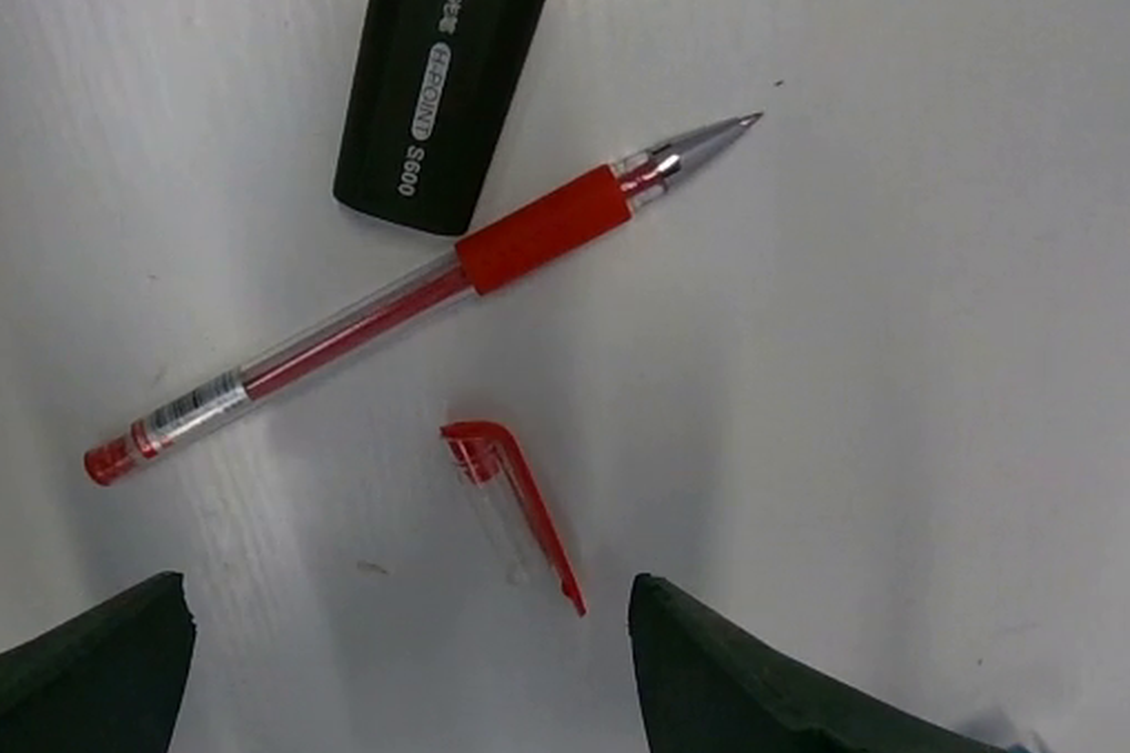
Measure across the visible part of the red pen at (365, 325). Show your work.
Real span: about 13.8 cm
Edges: (90, 472), (760, 115)
Apparent span = sqrt((760 - 90)^2 + (472 - 115)^2) = 759 px
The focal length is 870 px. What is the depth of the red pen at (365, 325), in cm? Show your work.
Depth = focal length * real span / apparent span = 870 * 13.8 / 759 = 15.8 cm
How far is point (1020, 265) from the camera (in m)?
0.154
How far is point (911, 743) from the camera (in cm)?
7.8
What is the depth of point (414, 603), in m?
0.188
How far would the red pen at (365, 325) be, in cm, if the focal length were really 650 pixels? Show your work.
Depth = focal length * real span / apparent span = 650 * 13.8 / 759 = 11.8 cm
